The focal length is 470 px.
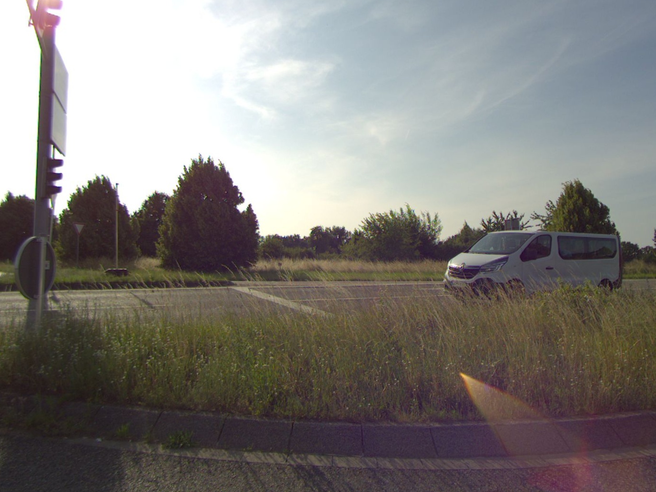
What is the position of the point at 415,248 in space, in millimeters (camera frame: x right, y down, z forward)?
(8763, 240, 46771)

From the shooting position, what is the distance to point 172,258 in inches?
1263

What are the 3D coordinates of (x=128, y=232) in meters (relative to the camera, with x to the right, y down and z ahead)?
(-18.02, -1.20, 42.78)

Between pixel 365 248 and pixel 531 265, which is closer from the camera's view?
pixel 531 265

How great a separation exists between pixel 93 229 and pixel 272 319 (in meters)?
39.2

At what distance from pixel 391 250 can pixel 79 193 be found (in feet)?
92.3

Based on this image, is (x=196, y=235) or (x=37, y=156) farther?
(x=196, y=235)

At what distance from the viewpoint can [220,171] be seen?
3270 cm

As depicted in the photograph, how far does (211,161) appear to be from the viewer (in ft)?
109

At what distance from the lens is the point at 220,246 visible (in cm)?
3143

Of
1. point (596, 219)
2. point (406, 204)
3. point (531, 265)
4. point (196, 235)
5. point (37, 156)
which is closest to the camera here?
point (531, 265)

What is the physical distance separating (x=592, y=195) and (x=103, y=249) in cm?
4205

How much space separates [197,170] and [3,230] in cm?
2979

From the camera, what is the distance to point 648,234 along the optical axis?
4768cm

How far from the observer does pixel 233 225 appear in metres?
31.9

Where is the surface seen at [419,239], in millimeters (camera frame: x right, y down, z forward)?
(10459, -680, 53247)

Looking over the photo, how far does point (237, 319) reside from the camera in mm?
5804

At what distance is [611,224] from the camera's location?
124 ft

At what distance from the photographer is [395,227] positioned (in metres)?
45.1

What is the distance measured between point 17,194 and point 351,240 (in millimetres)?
36482

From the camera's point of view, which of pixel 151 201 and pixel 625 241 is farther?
pixel 151 201

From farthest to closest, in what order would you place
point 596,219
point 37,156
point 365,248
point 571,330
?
point 365,248 → point 596,219 → point 37,156 → point 571,330

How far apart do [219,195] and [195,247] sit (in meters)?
3.70
